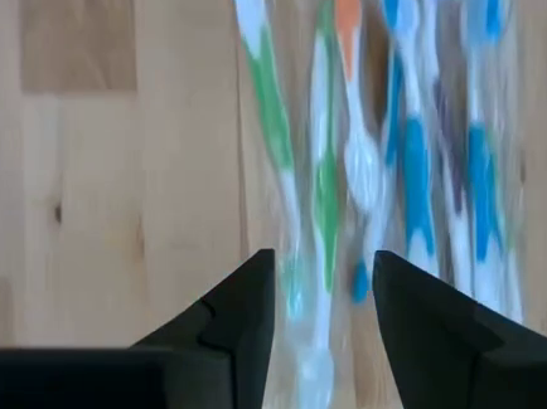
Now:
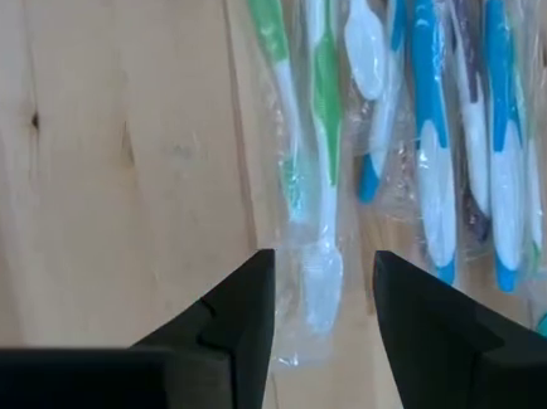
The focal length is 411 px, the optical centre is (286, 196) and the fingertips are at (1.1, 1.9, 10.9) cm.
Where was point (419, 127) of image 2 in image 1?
[408, 236]
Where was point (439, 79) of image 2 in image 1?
[427, 195]
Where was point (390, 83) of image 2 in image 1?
[383, 196]
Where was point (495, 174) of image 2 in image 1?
[479, 283]
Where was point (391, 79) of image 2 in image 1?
[384, 193]
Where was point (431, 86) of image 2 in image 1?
[421, 200]
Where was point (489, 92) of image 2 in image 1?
[472, 207]
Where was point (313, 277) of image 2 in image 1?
[307, 379]
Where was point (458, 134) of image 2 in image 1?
[444, 244]
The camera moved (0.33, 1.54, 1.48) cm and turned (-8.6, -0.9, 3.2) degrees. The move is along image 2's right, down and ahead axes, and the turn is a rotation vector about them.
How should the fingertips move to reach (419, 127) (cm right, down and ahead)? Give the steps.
Match in image 1: (408, 236)
Lens distortion: small
Corrected for the turn = (408, 236) rotated by (8.6, 0.9, -3.2) degrees = (415, 167)
Shift in y = 167 - 127 = 40 px
Pixels from centre = 167 - 196 = -29 px
Depth = (focal length * move down - pixels from centre * move ahead) / shift = (411 * 1.54 - (-29) * 1.48) / 40 = (632.94 - (-42.92)) / 40 = 675.86 / 40 = 16.9 cm
Right of the camera = (x - centre x) * depth / focal length = (419 - 286) * 16.9 / 411 = 5.5 cm
Down from the camera = (y - centre y) * depth / focal length = (127 - 196) * 16.9 / 411 = -2.8 cm
From the fingertips = (right, down, depth) - fingertips = (5.5, -2.8, 16.9) - (1.1, 1.9, 10.9) = (4.4, -4.7, 6.0) cm
Is that point where the fingertips would close? no
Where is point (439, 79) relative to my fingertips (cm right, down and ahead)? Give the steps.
Match in image 1: (427, 195)
Lens distortion: small
Corrected for the turn = (427, 195) rotated by (8.6, 0.9, -3.2) degrees = (434, 124)
Shift in y = 124 - 79 = 45 px
Pixels from centre = 124 - 196 = -72 px
Depth = (focal length * move down - pixels from centre * move ahead) / shift = (411 * 1.54 - (-72) * 1.48) / 45 = (632.94 - (-106.56)) / 45 = 739.5 / 45 = 16.4 cm
Right of the camera = (x - centre x) * depth / focal length = (439 - 286) * 16.4 / 411 = 6.1 cm
Down from the camera = (y - centre y) * depth / focal length = (79 - 196) * 16.4 / 411 = -4.7 cm
From the fingertips = (right, down, depth) - fingertips = (6.1, -4.7, 16.4) - (1.1, 1.9, 10.9) = (5.0, -6.6, 5.5) cm
Is that point where the fingertips would close? no
